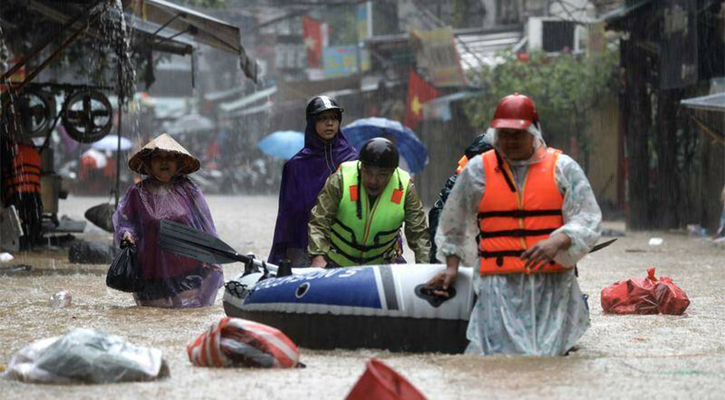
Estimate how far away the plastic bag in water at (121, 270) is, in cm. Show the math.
Opposite edges: (124, 240), (124, 292)
Real size ≈ 39.0 cm
Size in pixels = 292 - 240 = 52 px
Focal length ≈ 2310 px
Distance = focal length · real size / size in pixels = 2310 · 39.0 / 52 = 1732.5 cm
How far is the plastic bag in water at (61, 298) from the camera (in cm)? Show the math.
Opposite edges: (48, 300), (72, 300)
Real size ≈ 18.7 cm
Size in pixels = 72 - 48 = 24 px
Distance = focal length · real size / size in pixels = 2310 · 18.7 / 24 = 1799.9 cm
